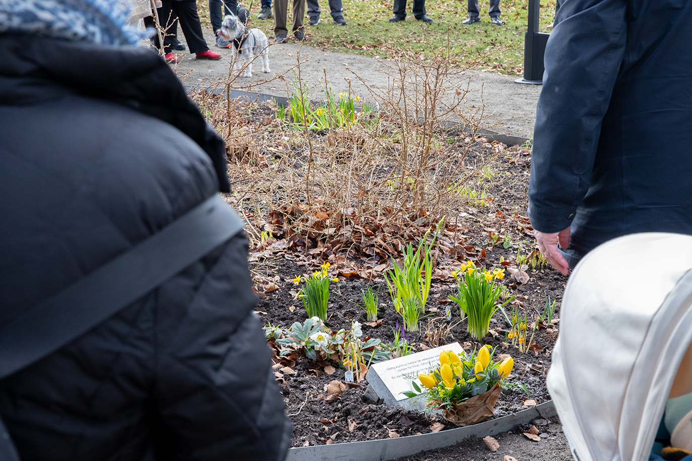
**Question:** How long does the brown paper wrapping located at (x=474, y=407) measure from end to end?
**Answer:** 0.17 m

